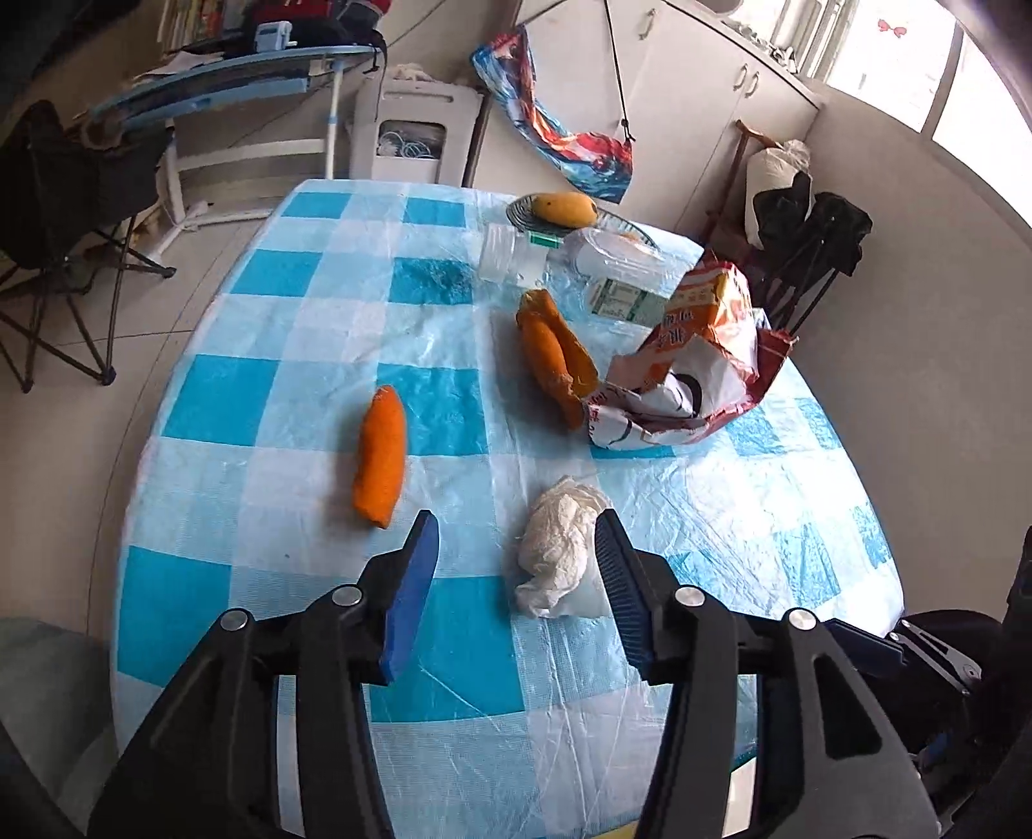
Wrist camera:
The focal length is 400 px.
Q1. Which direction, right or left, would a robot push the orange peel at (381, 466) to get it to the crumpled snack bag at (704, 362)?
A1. right

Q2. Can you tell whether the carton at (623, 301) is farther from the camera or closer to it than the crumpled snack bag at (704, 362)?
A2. farther

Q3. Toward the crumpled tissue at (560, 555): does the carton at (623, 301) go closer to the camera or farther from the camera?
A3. closer

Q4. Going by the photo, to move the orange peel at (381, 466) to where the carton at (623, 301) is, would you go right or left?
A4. right

